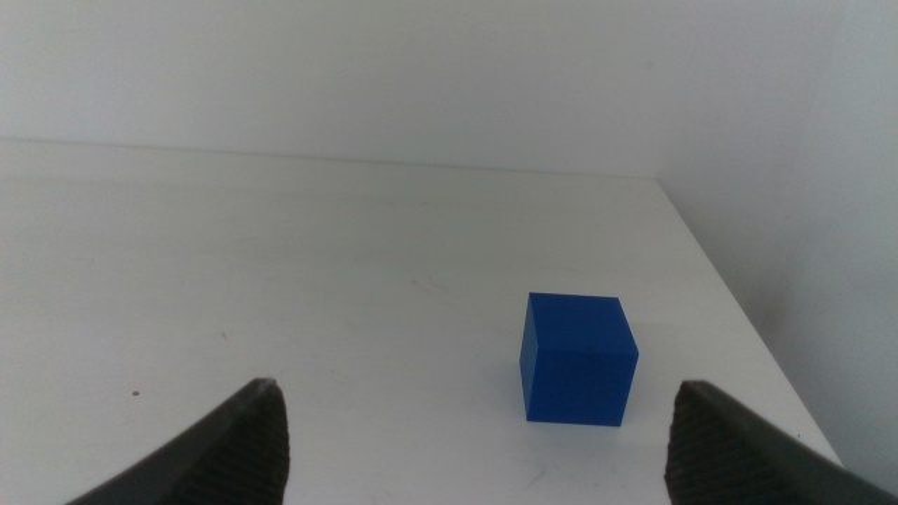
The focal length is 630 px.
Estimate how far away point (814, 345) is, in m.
0.586
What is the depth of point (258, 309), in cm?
41.5
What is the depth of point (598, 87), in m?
0.617
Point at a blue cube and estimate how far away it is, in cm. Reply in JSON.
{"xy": [575, 357], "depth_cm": 31.7}
